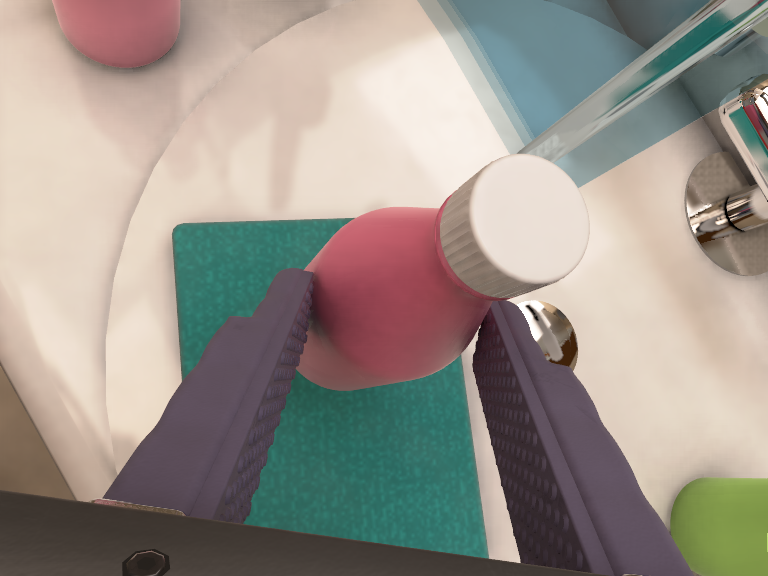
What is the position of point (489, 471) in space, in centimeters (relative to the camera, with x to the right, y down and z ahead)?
(5.9, 10.3, 36.4)

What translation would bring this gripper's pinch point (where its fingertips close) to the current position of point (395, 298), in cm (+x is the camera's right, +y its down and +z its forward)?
(0.0, -0.7, -3.9)

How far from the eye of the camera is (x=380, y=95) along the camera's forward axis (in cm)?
38.9

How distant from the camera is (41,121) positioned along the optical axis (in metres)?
0.343

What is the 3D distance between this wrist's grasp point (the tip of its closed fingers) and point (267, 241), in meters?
0.150

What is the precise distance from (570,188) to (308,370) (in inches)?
5.66

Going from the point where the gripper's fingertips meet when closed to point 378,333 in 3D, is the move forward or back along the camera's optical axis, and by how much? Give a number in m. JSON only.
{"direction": "back", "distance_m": 0.027}

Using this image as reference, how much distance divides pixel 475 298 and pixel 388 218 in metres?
0.040

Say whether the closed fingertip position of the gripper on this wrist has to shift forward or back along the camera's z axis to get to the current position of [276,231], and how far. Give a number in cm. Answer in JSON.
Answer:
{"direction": "forward", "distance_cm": 13.4}

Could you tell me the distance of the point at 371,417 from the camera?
33.8cm

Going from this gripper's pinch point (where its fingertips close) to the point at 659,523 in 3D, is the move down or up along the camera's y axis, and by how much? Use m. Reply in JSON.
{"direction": "down", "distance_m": 0.029}

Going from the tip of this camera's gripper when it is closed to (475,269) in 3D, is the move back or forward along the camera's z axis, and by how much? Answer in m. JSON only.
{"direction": "back", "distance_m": 0.074}

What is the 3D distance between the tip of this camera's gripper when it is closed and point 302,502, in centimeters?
15.3

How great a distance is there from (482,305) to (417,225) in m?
0.026

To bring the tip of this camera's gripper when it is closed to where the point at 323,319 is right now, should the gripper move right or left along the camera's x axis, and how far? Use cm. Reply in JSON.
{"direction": "left", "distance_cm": 2.2}

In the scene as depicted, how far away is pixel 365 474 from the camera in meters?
0.331

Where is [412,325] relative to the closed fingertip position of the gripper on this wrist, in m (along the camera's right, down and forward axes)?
(0.004, 0.000, -0.036)

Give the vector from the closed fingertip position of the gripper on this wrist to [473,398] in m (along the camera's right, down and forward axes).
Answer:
(0.048, 0.053, 0.162)

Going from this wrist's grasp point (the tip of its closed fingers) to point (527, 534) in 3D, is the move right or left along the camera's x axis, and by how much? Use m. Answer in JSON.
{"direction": "right", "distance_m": 0.024}

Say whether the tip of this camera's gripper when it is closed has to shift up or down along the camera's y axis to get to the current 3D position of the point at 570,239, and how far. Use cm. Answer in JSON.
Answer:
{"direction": "up", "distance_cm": 2.0}
